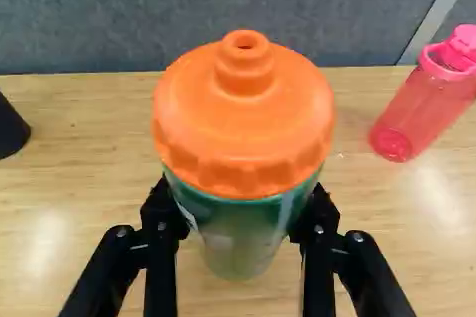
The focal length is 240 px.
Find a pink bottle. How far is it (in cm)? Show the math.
Pixel: (444, 85)
Opposite edges: (410, 74), (463, 110)
Apparent size = √((463 - 410)² + (110 - 74)²) = 64 px
True size ≈ 6.4 cm
Distance = focal length × true size / apparent size = 240 × 6.4 / 64 = 24.0 cm
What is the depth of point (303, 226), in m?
0.128
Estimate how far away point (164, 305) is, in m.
0.089
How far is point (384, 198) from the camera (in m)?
0.287
